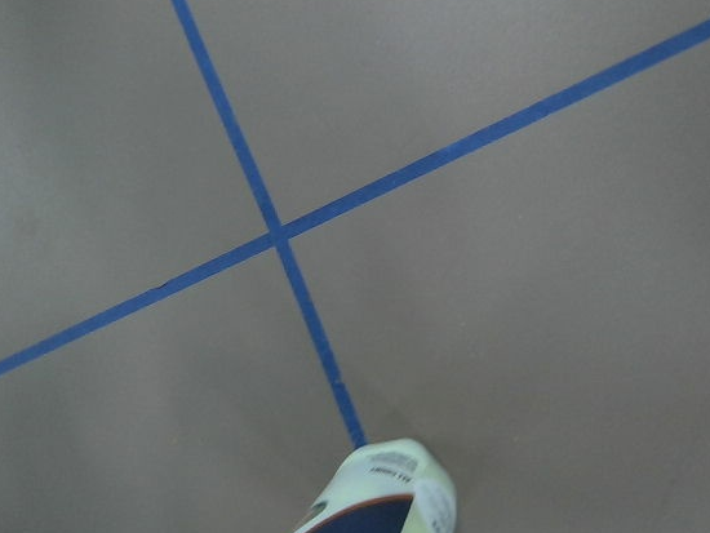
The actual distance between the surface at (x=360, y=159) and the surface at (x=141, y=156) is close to 161 mm.
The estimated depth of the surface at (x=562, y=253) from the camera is 356 mm.
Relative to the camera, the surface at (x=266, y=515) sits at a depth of 404 mm.
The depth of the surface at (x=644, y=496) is 347 mm.
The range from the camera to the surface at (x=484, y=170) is 366 mm.
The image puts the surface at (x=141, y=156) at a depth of 422 mm.
